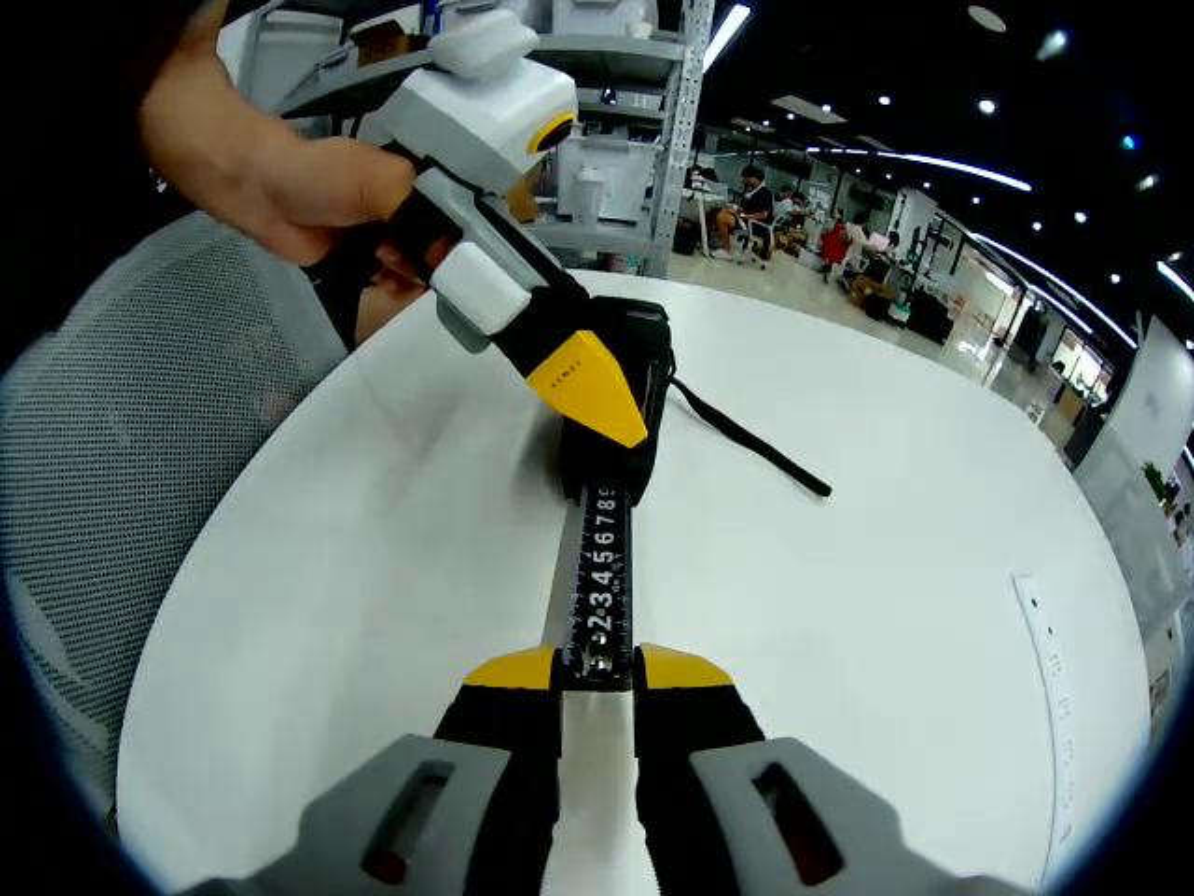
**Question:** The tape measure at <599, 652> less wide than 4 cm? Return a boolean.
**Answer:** True

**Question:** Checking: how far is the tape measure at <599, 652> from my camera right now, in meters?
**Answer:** 0.114 m

